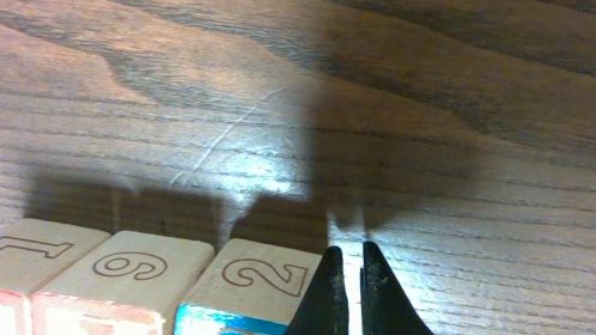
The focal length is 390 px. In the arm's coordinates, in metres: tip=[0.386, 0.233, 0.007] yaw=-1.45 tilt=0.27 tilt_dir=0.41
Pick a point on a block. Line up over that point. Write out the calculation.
Block: pixel (17, 260)
Where the gripper would land: (346, 252)
Error right in the image ~ -0.081 m
Error up in the image ~ 0.004 m
Image right, in the arm's axes = (cos(yaw), sin(yaw)) = (cos(-1.45), sin(-1.45)) = (0.121, -0.993)
Image up, in the arm's axes = (-sin(yaw), cos(yaw)) = (0.993, 0.121)
Move = error right * image right + error up * image up = -0.081 * (0.121, -0.993) + 0.004 * (0.993, 0.121) = (-0.006, 0.081) m
Goal = tip + move = (0.386, 0.233) + (-0.006, 0.081) = (0.380, 0.314) m
Length of the move = sqrt((-0.006)**2 + 0.081**2) = 0.081 m
Lined up already (within 0.02 m)? 0.081 >= 0.02, so no
